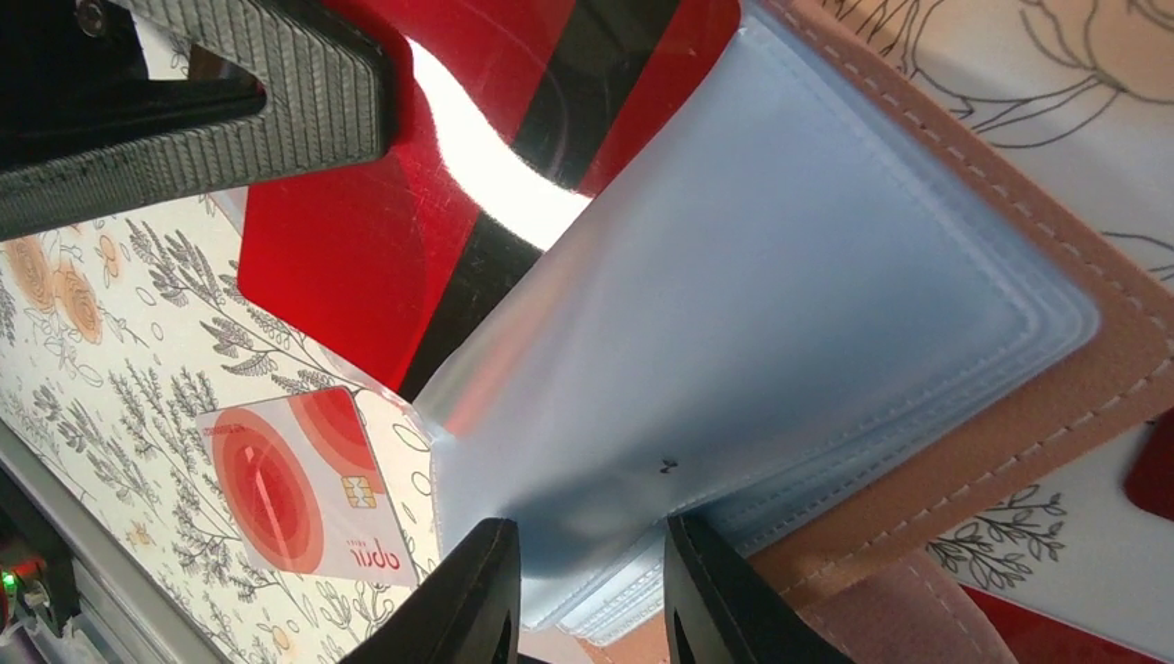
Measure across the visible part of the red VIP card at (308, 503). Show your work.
True size ~ 5.3 cm
Edge pixels: (271, 400), (335, 576)
Size in the image = sqrt((335 - 271)**2 + (576 - 400)**2) = 187 px
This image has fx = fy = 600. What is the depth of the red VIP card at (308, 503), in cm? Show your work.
Distance = focal length * true size / size in the image = 600 * 5.3 / 187 = 17.0 cm
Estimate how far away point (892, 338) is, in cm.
6.2
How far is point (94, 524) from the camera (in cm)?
28.1
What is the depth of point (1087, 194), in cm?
6.2
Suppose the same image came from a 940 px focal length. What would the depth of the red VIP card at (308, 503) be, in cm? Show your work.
Distance = focal length * true size / size in the image = 940 * 5.3 / 187 = 26.6 cm
